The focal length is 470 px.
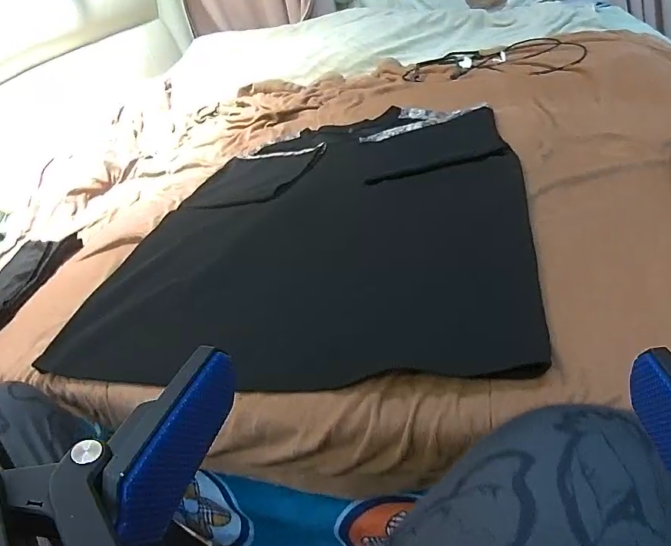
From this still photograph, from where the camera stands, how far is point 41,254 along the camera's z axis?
949 millimetres

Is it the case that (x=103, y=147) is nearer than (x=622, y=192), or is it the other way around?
(x=622, y=192)

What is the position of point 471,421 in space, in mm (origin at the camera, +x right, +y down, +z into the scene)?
(98, 114, 352)

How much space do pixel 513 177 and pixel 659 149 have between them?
0.673 feet

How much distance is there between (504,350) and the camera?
0.377 meters

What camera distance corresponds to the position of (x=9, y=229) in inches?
43.02

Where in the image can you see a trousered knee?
(516,543)

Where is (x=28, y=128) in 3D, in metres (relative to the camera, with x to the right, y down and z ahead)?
(-0.918, -0.377, 1.196)

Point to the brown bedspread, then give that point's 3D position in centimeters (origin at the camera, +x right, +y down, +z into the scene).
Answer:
[608, 128], at (38.9, -20.6, 61.3)

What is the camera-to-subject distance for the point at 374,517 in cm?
42.6

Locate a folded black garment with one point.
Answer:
(13,286)

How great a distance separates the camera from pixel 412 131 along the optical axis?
2.605 ft

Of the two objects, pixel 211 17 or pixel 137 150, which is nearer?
pixel 137 150

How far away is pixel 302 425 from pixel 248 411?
0.060 m

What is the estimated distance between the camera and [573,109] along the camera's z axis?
691 mm

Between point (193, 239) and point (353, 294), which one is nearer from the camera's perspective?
point (353, 294)

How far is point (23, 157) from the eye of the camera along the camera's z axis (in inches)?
46.51

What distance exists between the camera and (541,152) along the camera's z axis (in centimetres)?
61.7

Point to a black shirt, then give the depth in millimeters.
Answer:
[347, 251], 583 millimeters

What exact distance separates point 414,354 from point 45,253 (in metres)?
0.848

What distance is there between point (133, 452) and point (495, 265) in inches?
17.29
